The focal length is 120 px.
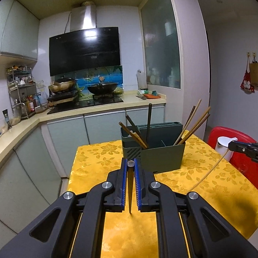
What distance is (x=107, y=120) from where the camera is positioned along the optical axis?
104.8 cm

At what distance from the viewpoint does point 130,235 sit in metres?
0.21

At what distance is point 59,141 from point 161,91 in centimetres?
109.5

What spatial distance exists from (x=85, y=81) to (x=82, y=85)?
64mm

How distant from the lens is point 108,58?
3.988 ft

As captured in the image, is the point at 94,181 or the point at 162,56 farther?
the point at 162,56

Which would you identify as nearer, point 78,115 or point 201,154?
point 201,154

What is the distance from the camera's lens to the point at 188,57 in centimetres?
72.4

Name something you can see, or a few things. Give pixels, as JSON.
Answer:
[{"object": "dark chopstick", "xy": [130, 190]}]

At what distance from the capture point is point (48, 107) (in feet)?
3.98

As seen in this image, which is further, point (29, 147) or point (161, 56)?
point (161, 56)

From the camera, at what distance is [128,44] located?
130.6 cm

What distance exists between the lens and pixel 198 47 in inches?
27.59

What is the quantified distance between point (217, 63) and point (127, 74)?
5.434 ft

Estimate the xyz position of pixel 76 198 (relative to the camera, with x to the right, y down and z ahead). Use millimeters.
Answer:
(-35, 45, 65)

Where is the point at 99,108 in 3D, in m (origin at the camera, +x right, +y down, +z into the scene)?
(-0.243, -0.175, 0.982)

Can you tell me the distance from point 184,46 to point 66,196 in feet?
3.30

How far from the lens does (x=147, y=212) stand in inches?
10.69
